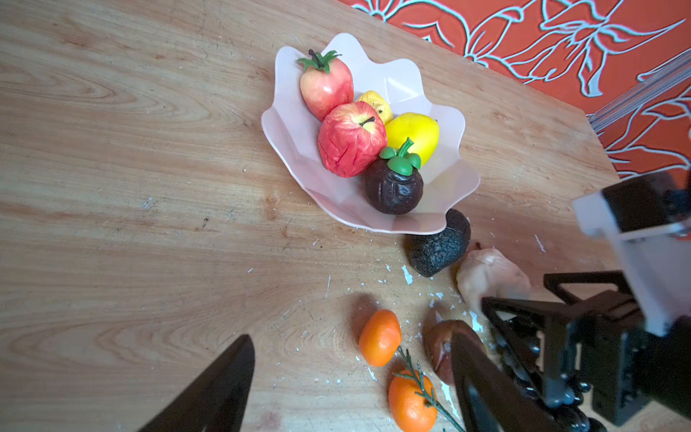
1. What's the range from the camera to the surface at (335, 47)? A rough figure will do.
About 30 centimeters.
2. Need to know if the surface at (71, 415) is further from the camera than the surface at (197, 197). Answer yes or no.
No.
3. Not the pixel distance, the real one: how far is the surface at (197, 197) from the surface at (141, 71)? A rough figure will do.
About 16 centimeters.
